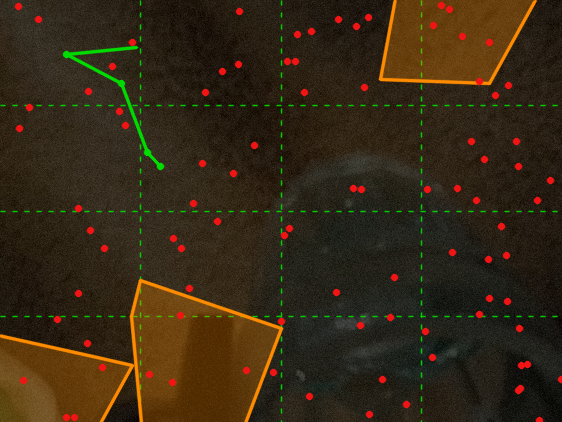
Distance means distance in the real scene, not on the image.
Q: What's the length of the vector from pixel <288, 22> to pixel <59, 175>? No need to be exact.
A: approximately 7 cm
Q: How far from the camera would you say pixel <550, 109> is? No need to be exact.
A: approximately 23 cm
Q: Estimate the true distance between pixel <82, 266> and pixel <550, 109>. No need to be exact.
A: approximately 12 cm
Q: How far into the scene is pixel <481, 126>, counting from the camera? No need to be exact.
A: approximately 23 cm
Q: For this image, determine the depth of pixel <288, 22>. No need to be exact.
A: approximately 23 cm
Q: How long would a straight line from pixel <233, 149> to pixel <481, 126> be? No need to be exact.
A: approximately 6 cm
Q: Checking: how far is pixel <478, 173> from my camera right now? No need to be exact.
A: approximately 24 cm
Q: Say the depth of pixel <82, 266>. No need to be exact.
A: approximately 26 cm
